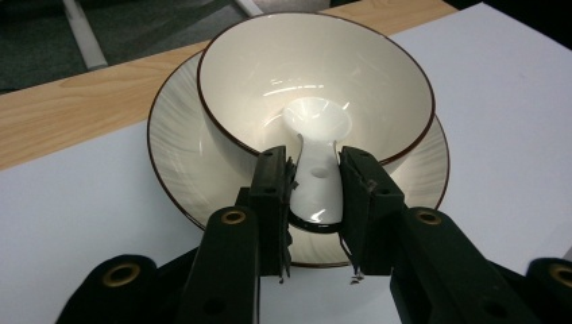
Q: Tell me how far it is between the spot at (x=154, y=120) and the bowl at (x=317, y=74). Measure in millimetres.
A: 101
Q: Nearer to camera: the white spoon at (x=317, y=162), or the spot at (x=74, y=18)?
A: white spoon at (x=317, y=162)
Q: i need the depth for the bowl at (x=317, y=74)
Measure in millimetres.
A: 185
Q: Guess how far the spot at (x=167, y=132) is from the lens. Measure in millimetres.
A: 167
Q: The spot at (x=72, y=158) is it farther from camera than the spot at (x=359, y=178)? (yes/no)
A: Yes
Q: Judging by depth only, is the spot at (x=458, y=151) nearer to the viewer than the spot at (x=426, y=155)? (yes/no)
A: No
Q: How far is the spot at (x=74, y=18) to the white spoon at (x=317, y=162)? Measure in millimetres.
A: 1580
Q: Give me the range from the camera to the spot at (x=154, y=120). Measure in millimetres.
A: 163
